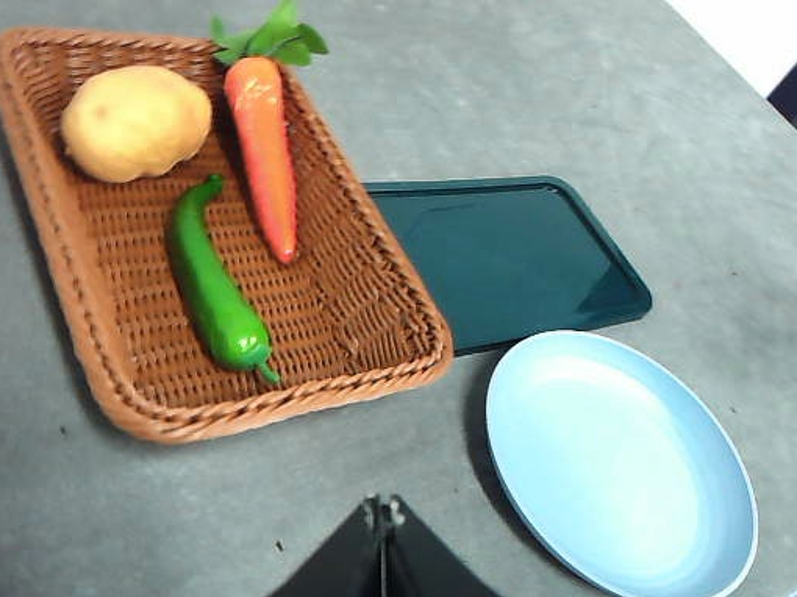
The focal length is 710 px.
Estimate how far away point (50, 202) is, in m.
0.349
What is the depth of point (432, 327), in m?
0.409
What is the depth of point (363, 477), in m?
0.400
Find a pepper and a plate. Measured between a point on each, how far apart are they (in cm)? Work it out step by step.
Pepper: pixel (227, 324), depth ≈ 37.6 cm
Plate: pixel (619, 469), depth ≈ 47.6 cm
Gap across the image ≈ 25.7 cm
Depth gap = 47.6 - 37.6 = 10.0 cm
Total distance = sqrt(gap across the image^2 + depth gap^2) = sqrt(25.7^2 + 10.0^2) = 27.6 cm
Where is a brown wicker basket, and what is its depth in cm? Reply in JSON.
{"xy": [360, 332], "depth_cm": 43.8}
